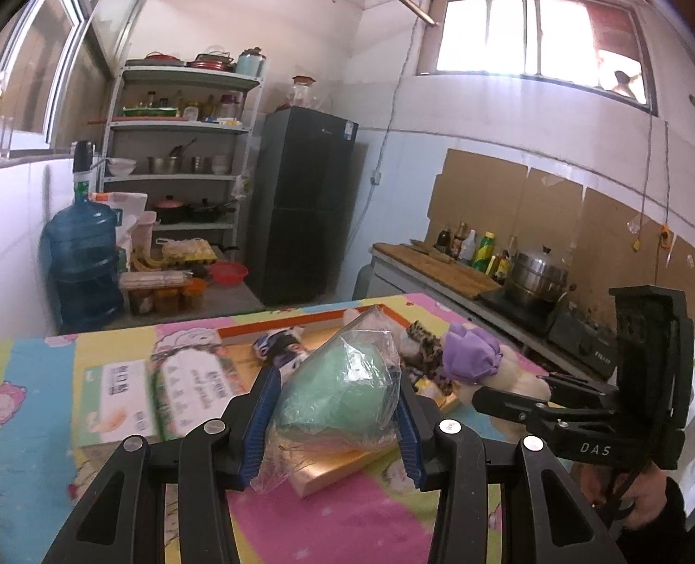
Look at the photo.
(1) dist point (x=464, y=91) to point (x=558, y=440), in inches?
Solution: Best guess: 78.2 inches.
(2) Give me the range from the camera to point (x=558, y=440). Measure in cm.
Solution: Looks like 10.7 centimeters.
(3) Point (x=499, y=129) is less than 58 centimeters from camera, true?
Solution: No.
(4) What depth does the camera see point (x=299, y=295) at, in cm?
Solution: About 229.3 centimeters.
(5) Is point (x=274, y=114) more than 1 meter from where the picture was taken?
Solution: Yes.
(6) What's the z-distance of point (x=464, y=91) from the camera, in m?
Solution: It's roughly 1.441 meters from the lens.
